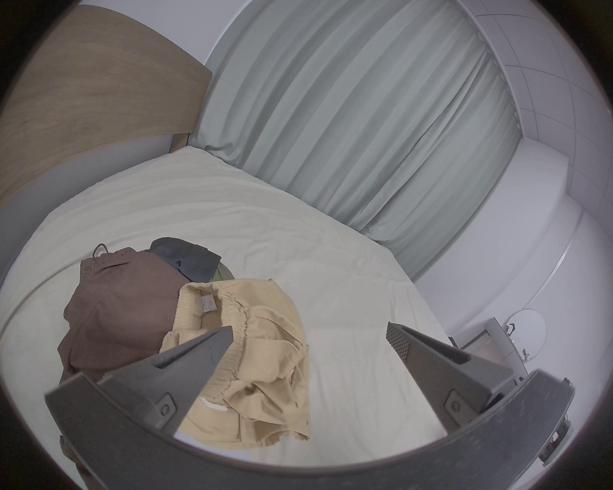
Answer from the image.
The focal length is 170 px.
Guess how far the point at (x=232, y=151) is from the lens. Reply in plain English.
Somewhere near 93.4 cm.
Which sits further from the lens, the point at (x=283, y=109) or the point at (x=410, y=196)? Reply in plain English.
The point at (x=410, y=196), I'd say.
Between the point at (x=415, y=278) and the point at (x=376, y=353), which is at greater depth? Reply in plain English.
The point at (x=415, y=278), it's more distant.
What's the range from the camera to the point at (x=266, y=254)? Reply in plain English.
Close to 50.4 cm.
